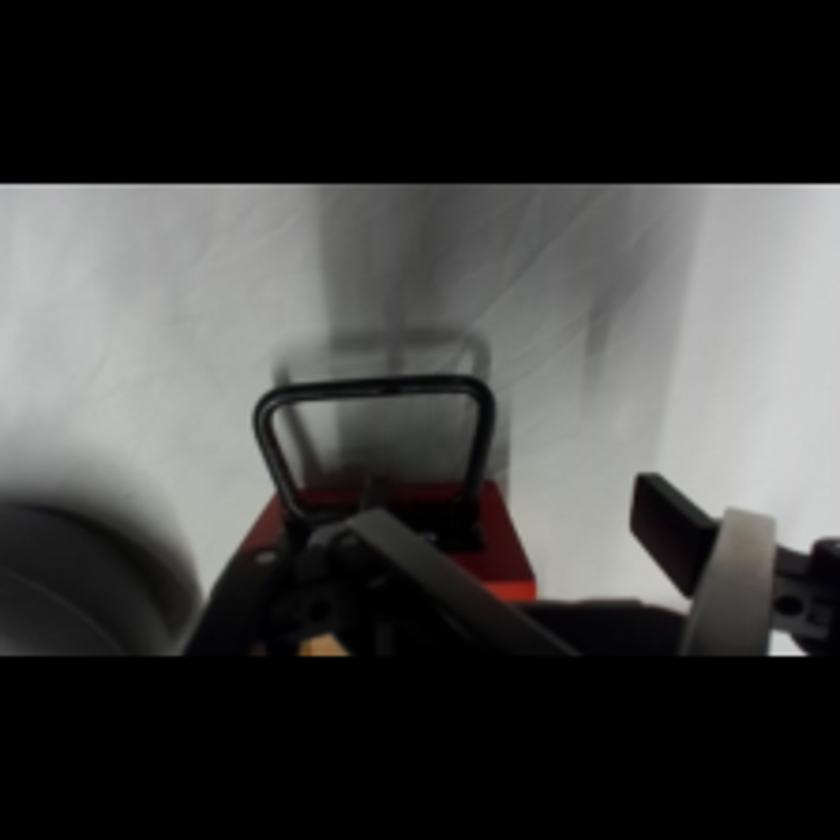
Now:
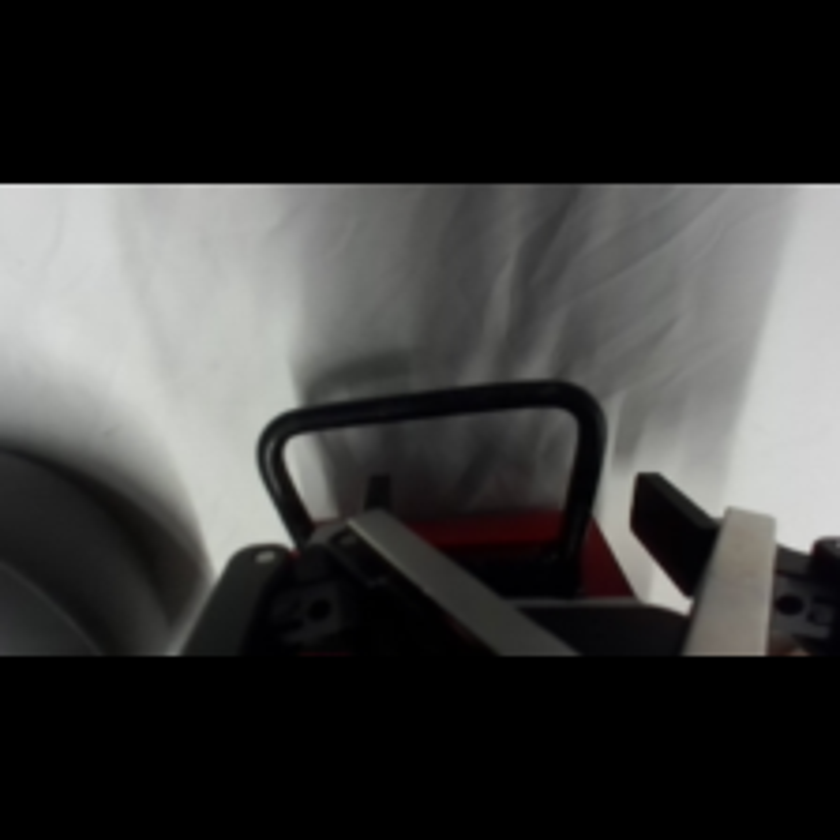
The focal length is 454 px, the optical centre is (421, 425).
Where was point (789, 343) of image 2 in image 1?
[609, 444]
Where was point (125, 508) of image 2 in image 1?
[140, 552]
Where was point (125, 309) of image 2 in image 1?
[150, 415]
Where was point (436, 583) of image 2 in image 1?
on the gripper
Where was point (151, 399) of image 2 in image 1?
[166, 475]
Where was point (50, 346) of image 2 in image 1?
[91, 439]
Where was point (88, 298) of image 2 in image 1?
[123, 407]
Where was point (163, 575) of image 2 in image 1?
[166, 601]
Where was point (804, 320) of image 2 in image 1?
[617, 431]
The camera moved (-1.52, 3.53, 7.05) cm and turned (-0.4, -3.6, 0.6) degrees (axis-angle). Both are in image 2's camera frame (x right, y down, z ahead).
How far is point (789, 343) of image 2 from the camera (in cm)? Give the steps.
Match in image 1: (609, 444)
Lens distortion: small
Corrected for the turn = (609, 444) rotated by (0.4, 3.6, -0.6) degrees = (643, 439)
Shift in x = 643 − 789 = -146 px
Pixels from centre = 643 − 421 = 222 px
Depth = (focal length × move right − pixels from centre × move ahead) ÷ shift = (454 × (-1.52) − 222 × 7.05) ÷ (-146) = (-690.08 − 1565.1) ÷ (-146) = -2255.18 ÷ (-146) = 15.4 cm
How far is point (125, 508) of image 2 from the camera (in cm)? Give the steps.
Match in image 1: (140, 552)
Lens distortion: small
Corrected for the turn = (140, 552) rotated by (0.4, 3.6, -0.6) degrees = (180, 547)
Shift in x = 180 − 125 = 55 px
Pixels from centre = 180 − 421 = -241 px
Depth = (focal length × move right − pixels from centre × move ahead) ÷ shift = (454 × (-1.52) − (-241) × 7.05) ÷ 55 = (-690.08 − (-1699.05)) ÷ 55 = 1008.97 ÷ 55 = 18.3 cm
